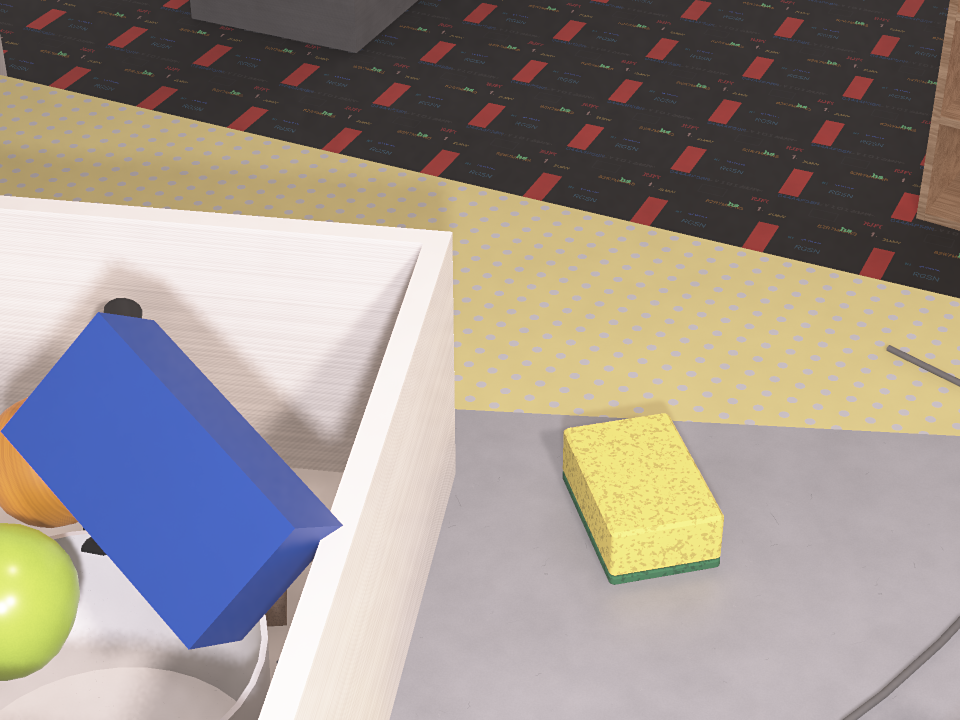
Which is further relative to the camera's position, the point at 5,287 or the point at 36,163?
the point at 36,163

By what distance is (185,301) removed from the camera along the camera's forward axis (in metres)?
1.061

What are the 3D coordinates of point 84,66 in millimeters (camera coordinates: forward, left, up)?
(2940, 625, 464)

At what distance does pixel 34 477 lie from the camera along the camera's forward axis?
2.928ft

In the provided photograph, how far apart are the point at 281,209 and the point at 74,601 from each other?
55.2cm

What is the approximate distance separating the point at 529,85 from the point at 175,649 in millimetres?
2015

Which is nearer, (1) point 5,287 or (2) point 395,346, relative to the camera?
(2) point 395,346

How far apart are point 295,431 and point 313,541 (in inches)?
11.86

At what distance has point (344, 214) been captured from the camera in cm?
136.7

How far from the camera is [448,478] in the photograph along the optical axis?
1.092m

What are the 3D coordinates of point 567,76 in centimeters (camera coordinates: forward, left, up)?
(290.7, -13.7, 44.3)

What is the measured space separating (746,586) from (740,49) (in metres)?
2.060

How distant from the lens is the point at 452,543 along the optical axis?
42.04 inches

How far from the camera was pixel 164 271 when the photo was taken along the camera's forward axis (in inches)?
41.37

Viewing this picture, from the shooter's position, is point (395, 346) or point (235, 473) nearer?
point (235, 473)

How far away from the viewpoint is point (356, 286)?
103.6 cm

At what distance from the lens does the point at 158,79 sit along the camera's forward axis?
2.903 m
